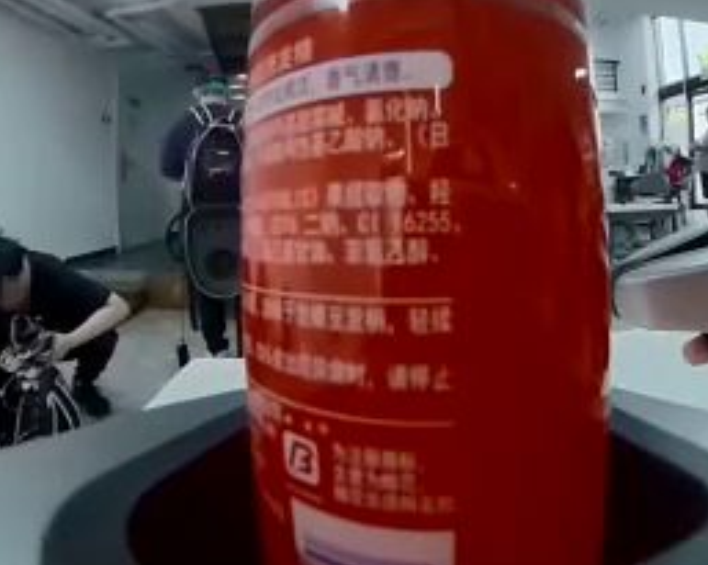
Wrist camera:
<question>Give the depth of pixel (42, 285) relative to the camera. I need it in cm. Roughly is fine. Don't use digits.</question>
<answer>one hundred fifty-three centimetres</answer>
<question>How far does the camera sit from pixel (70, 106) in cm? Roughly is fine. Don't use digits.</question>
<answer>three hundred forty-six centimetres</answer>
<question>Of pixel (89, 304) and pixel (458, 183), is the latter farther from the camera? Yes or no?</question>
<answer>no</answer>
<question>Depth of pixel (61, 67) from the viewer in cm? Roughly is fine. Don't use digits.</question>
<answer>three hundred twenty-three centimetres</answer>
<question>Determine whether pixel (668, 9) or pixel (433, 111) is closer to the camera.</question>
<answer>pixel (433, 111)</answer>
